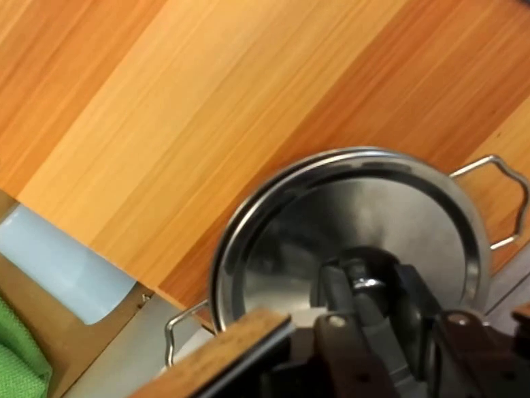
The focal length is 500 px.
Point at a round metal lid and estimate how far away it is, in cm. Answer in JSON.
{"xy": [361, 196], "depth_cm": 17.7}
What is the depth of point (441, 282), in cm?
19.0
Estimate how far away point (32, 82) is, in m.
0.162
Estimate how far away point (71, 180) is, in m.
0.175
